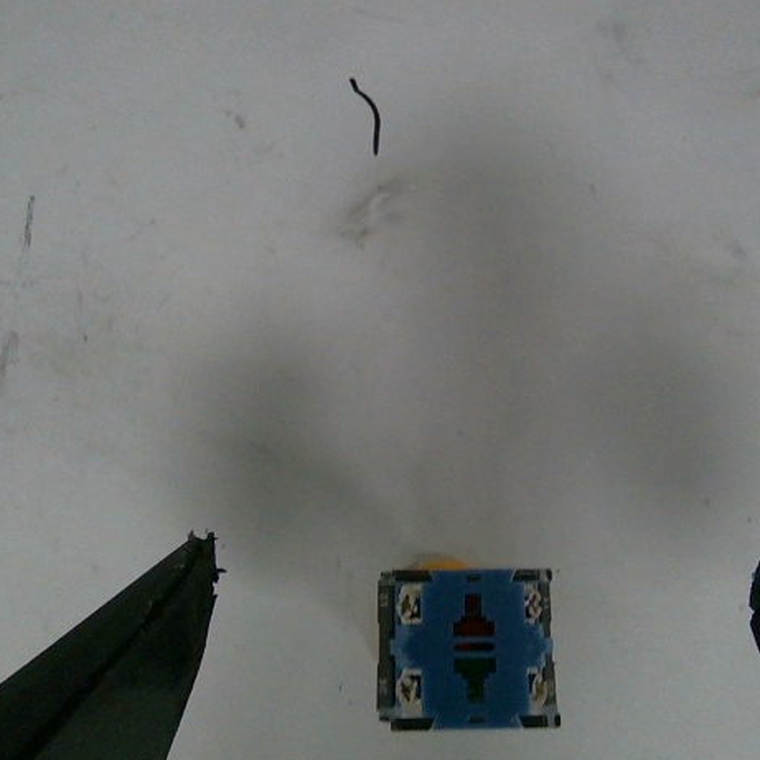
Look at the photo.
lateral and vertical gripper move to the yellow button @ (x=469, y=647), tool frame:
Right by 0.001 metres, down by 0.034 metres.
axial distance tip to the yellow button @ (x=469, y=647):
0.008 metres.
